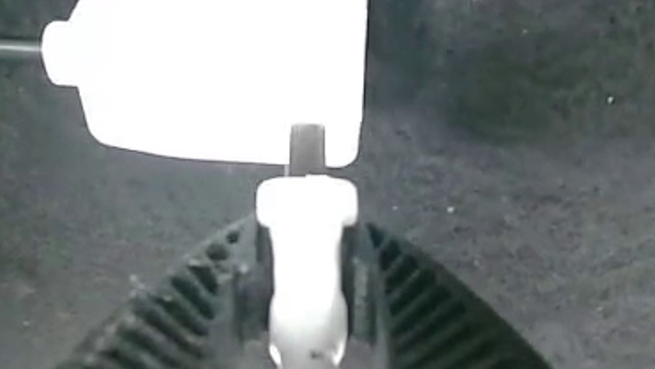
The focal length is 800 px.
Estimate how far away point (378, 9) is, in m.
0.143
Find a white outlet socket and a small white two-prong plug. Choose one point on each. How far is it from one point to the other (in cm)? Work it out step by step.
White outlet socket: pixel (221, 60), depth ≈ 12.8 cm
Small white two-prong plug: pixel (309, 292), depth ≈ 12.4 cm
Gap across the image ≈ 3.9 cm
Depth gap = 12.8 − 12.4 = 0.4 cm
Straight-line distance = √(gap across the image² + depth gap²) = √(3.9² + 0.4²) = 3.9 cm
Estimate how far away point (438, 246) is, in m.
0.181
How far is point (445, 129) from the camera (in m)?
0.160
